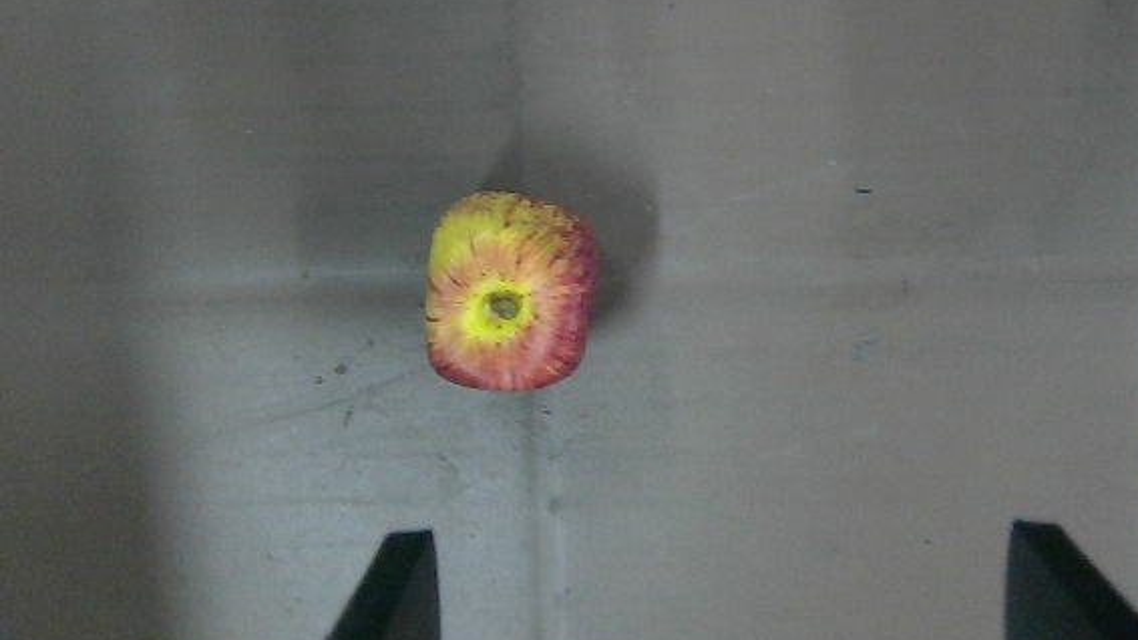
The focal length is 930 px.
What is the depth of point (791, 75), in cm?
35.7
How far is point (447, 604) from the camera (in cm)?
37.4
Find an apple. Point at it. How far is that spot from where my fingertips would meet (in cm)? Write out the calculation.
Where the fingertips would meet: at (718, 556), depth ≈ 16.0 cm
Apple: at (511, 258), depth ≈ 30.4 cm
Forward = object depth − fingertip depth = 30.4 − 16.0 = 14.4 cm
Right of the fingertips ≈ -5.8 cm
Down from the fingertips ≈ -4.3 cm
Distance = √(forward² + right² + down²) = √(14.4² + (-5.8)² + (-4.3)²) = 16.1 cm
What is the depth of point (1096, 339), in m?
0.360
